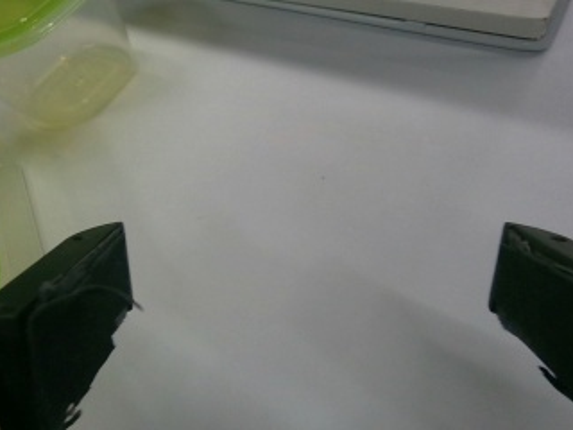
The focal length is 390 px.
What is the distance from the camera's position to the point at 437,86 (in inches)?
7.03

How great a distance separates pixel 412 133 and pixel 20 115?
0.772 ft

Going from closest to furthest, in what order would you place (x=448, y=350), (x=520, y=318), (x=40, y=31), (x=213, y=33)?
(x=520, y=318)
(x=448, y=350)
(x=40, y=31)
(x=213, y=33)

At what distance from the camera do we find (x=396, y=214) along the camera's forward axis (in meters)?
0.149

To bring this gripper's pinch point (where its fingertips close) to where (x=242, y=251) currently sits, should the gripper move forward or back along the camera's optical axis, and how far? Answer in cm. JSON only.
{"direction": "forward", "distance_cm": 4.1}

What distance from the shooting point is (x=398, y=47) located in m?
0.197

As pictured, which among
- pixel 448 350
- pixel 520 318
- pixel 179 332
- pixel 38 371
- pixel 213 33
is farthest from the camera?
pixel 213 33

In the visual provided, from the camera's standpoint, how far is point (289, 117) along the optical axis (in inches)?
7.37

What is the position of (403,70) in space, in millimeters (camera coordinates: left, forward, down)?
(-56, 188, -69)

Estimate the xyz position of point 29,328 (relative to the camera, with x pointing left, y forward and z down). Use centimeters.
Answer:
(3.9, 5.8, 1.7)

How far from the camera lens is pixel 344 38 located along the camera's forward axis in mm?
209

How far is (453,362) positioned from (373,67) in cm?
14.0

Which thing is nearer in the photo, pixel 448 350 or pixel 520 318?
pixel 520 318

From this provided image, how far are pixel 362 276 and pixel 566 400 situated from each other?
0.065 m

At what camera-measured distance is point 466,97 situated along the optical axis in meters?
0.172

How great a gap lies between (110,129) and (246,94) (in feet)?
0.256

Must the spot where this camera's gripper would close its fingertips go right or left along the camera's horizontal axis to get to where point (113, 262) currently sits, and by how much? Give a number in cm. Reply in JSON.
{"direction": "left", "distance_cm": 4.2}

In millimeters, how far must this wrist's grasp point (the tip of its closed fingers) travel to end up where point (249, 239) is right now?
48

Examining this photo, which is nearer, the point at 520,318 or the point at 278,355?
the point at 520,318

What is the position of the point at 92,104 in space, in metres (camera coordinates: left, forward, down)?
(0.115, 0.225, -0.065)

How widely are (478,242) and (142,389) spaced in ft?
0.419

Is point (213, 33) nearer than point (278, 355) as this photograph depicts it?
No

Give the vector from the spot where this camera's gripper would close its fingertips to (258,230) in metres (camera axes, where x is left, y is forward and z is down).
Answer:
(0.017, 0.045, 0.000)

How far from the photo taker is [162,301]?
0.149 metres

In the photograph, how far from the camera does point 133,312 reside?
0.149 meters

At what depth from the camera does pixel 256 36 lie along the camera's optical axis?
8.92 inches

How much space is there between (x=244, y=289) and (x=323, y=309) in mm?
30
